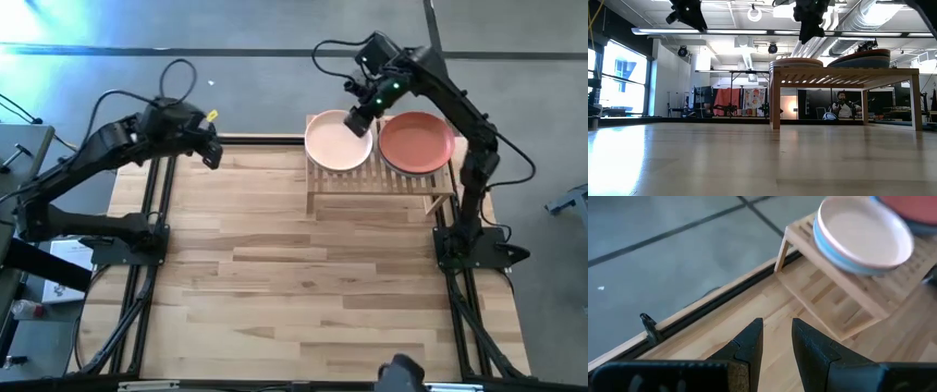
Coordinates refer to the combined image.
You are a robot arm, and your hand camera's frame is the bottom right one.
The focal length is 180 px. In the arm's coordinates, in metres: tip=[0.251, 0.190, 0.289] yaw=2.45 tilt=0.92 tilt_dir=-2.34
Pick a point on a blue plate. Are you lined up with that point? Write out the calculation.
Blue plate: pixel (840, 257)
Going straight down, the gripper lands at: (754, 383)
Offset right in the image ≈ 0.132 m
Offset up in the image ≈ 0.174 m
Image right, in the arm's axes = (cos(yaw), sin(yaw)) = (cos(2.45), sin(2.45)) = (-0.770, 0.638)
Image up, in the arm's axes = (-sin(yaw), cos(yaw)) = (-0.638, -0.770)
Move = offset right · image right + offset up · image up = 0.132 · (-0.770, 0.638) + 0.174 · (-0.638, -0.770) = (-0.213, -0.050) m
Goal = tip + move = (0.251, 0.190) + (-0.213, -0.050) = (0.038, 0.140) m
Distance to move = √((-0.213)² + (-0.050)²) = 0.219 m
Lined up (within 0.02 m)? 0.219 ≥ 0.02, so no
